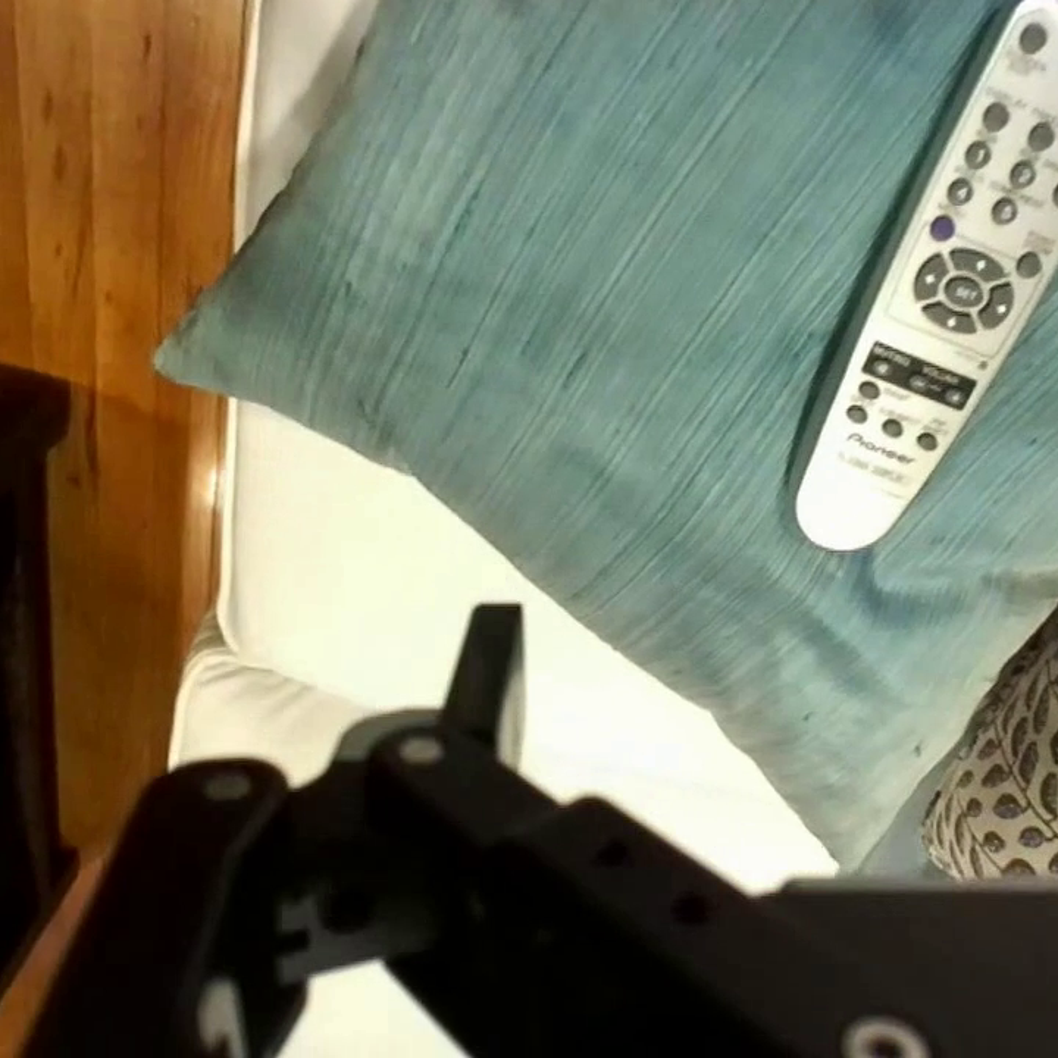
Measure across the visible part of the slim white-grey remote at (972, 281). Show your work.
Actual span: about 4.6 cm
Edges: (892, 241), (1030, 311)
Span in the image = sqrt((1030 - 892)^2 + (311 - 241)^2) = 155 px
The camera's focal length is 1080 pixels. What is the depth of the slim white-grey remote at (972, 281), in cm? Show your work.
Distance from the camera = focal length * actual span / span in the image = 1080 * 4.6 / 155 = 32.1 cm
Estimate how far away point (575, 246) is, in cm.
33.0
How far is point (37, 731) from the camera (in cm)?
128.0
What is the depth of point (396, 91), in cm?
33.1
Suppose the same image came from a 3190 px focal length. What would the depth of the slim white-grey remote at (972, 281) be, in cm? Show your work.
Distance from the camera = focal length * actual span / span in the image = 3190 * 4.6 / 155 = 94.7 cm
